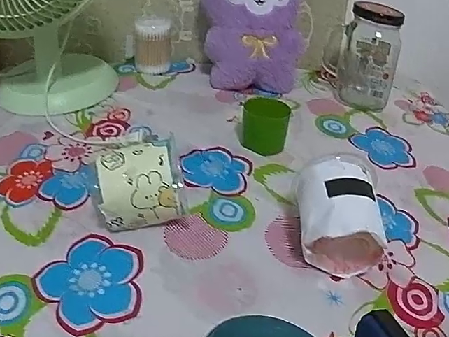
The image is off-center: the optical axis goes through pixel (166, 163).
Operator: What is the position of the purple plush toy expressed in the camera frame? Axes: x right, y down, z forward. Answer in centimetres.
Robot: (10.8, -22.0, 52.6)
